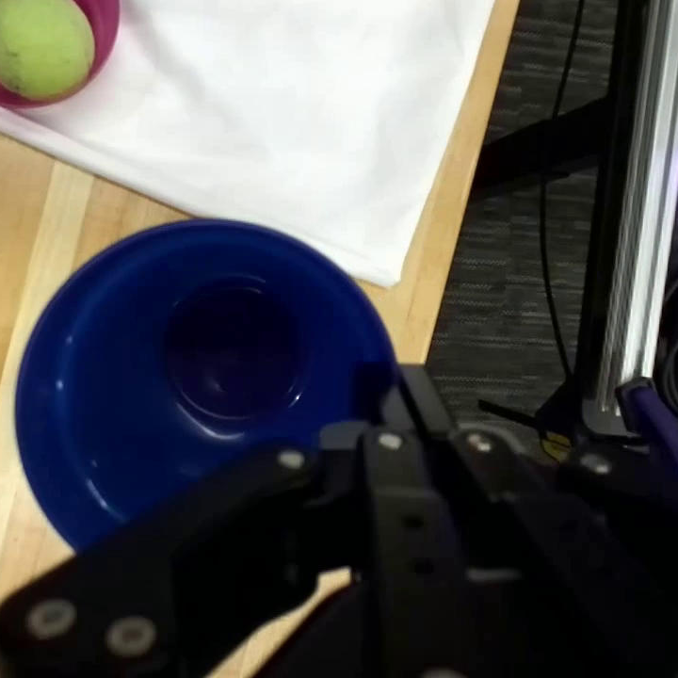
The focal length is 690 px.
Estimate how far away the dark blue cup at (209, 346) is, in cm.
18.0
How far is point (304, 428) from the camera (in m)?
0.21
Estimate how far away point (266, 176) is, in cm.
47.4
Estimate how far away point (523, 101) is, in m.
1.64
